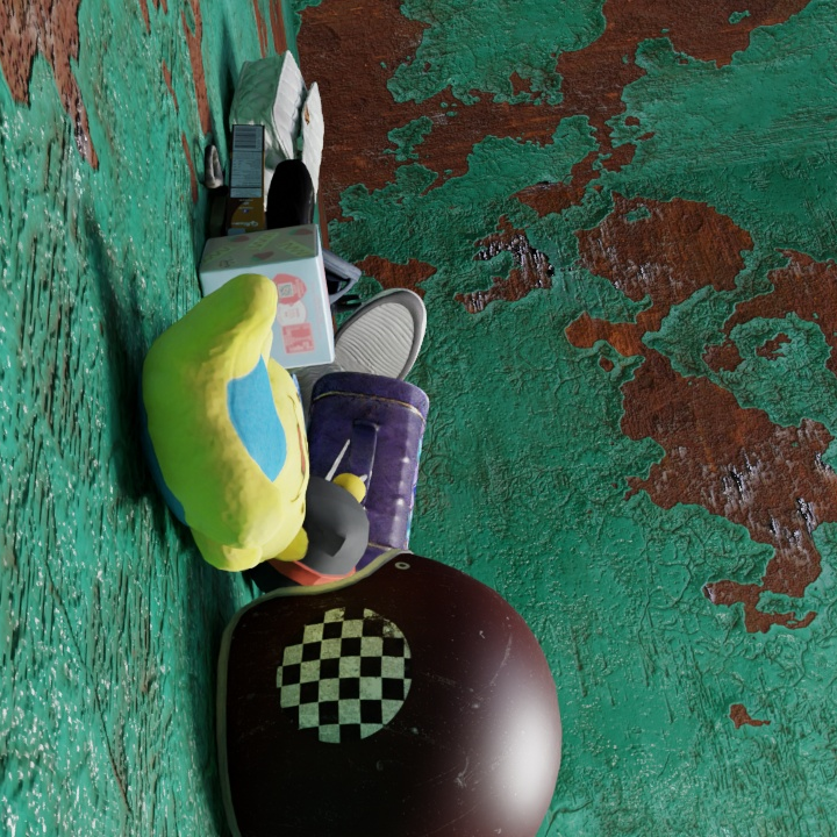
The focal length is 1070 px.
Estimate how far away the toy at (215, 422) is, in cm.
61.8
